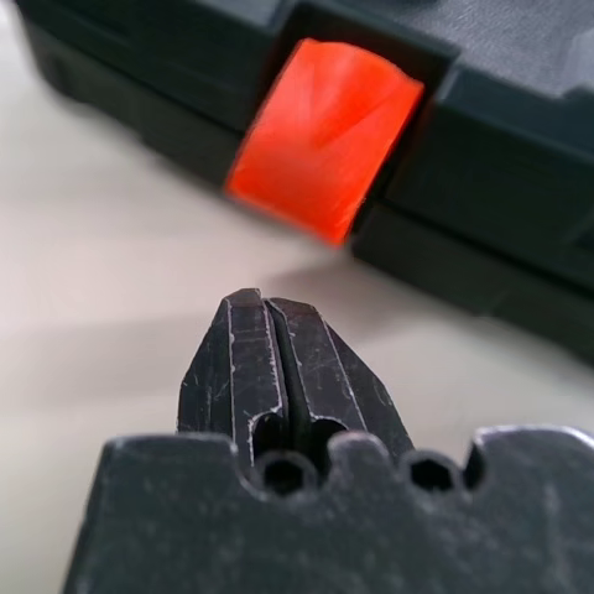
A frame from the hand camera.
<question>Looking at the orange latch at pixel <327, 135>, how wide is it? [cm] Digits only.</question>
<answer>2.6</answer>
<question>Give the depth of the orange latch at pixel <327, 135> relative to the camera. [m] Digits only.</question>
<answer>0.095</answer>
